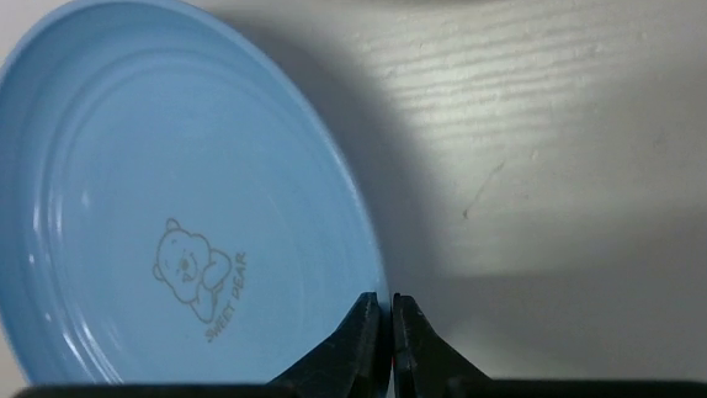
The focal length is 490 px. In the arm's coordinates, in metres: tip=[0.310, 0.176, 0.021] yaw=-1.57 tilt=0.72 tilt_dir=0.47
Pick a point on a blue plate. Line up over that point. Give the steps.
Blue plate: pixel (186, 235)
Spot straight below the gripper: (386, 305)
Gap right in the picture: about -0.080 m
Gap up in the picture: about 0.015 m
Picture right, in the arm's axes = (cos(yaw), sin(yaw)) = (cos(-1.57), sin(-1.57)) = (0.001, -1.000)
Picture up, in the arm's axes = (-sin(yaw), cos(yaw)) = (1.000, 0.001)
Move = gap right * picture right + gap up * picture up = -0.080 * (0.001, -1.000) + 0.015 * (1.000, 0.001) = (0.015, 0.080) m
New position = tip + move = (0.310, 0.176) + (0.015, 0.080) = (0.325, 0.256) m
Length of the move = sqrt(0.015^2 + 0.080^2) = 0.081 m
Already lined up (within 0.02 m)? 0.081 >= 0.02, so no
